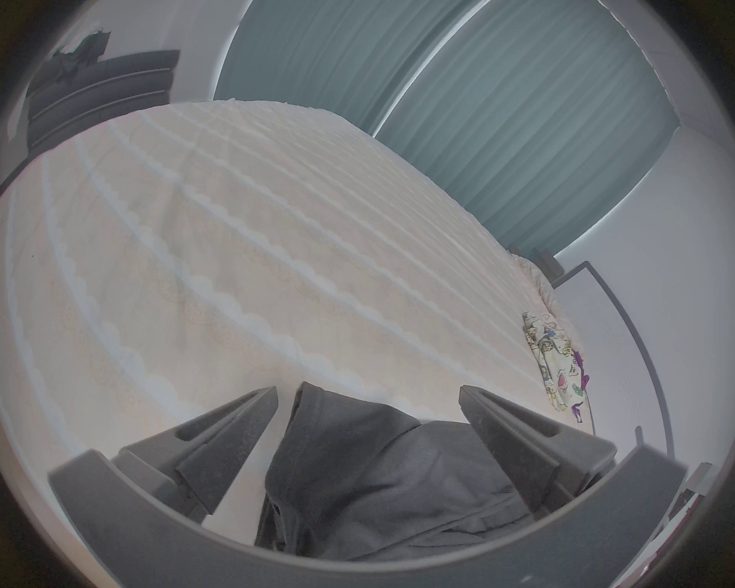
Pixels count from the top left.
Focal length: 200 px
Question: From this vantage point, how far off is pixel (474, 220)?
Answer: ~103.2 cm

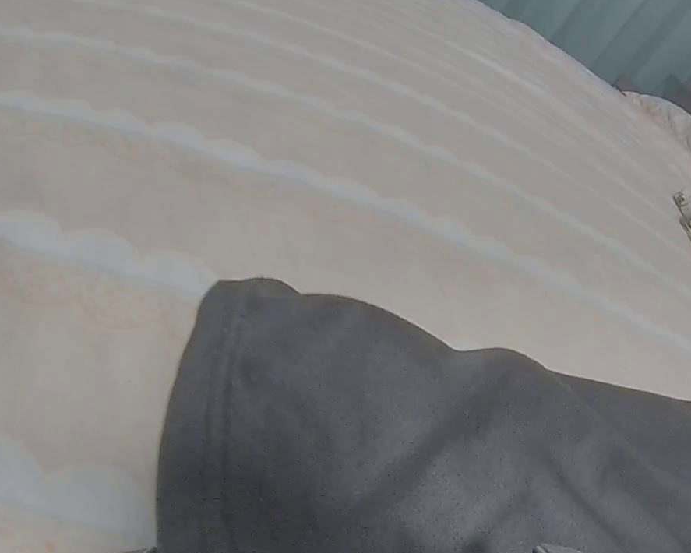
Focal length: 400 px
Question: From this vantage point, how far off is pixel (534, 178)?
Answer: ~30.8 cm

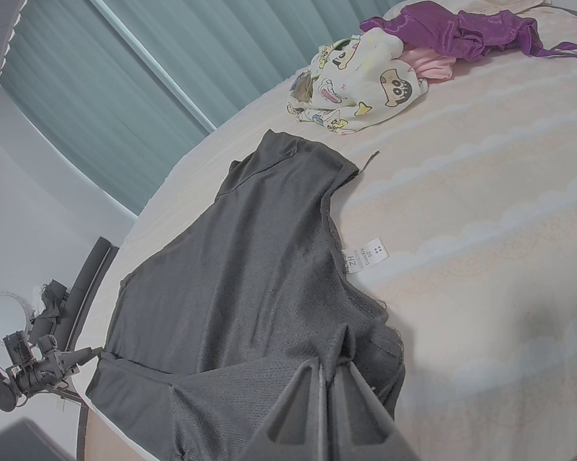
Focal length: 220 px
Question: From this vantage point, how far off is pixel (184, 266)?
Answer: ~31.2 cm

